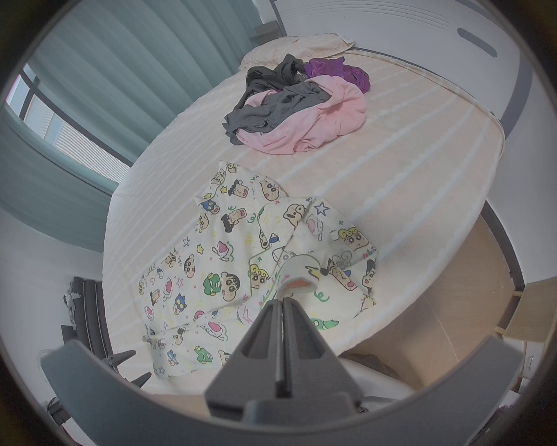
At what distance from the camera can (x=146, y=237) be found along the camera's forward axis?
0.432 metres

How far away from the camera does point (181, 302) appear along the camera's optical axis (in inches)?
11.48

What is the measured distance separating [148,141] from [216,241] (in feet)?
4.971

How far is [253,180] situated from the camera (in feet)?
0.981

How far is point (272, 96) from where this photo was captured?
0.333m

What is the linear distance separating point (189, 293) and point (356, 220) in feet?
1.237

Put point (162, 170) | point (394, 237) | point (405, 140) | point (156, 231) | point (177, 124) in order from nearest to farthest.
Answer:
point (394, 237) → point (405, 140) → point (156, 231) → point (162, 170) → point (177, 124)

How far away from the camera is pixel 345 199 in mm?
255

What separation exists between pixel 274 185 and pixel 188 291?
30.2cm

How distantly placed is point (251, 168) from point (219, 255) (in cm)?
21.5

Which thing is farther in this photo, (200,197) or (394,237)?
(200,197)

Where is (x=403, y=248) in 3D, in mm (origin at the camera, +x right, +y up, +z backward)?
(202, -42, -197)

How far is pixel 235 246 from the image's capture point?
28.8 cm

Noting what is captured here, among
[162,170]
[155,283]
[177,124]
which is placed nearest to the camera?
[155,283]

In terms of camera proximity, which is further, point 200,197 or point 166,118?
point 166,118

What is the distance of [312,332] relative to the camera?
61mm

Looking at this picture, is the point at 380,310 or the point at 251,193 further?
the point at 251,193

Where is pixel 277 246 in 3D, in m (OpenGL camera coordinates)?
(-0.001, -0.041, -0.264)

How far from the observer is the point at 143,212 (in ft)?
1.641

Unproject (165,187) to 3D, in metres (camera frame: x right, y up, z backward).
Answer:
(-0.432, 0.136, -0.486)

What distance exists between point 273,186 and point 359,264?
20.5cm

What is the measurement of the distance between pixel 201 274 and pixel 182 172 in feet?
1.244

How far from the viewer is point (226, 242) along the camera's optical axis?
0.294 metres
